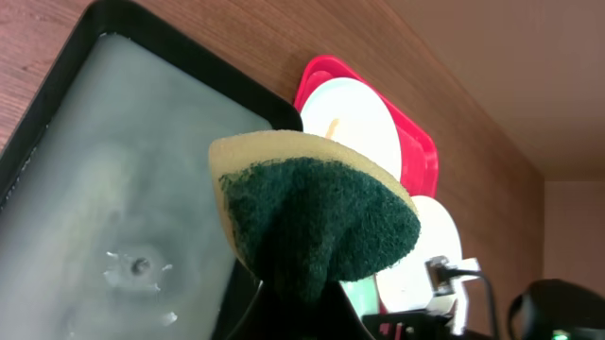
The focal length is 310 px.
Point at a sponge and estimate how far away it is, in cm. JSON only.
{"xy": [319, 222], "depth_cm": 7.7}
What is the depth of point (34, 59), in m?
0.21
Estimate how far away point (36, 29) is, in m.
0.21
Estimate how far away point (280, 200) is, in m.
0.08
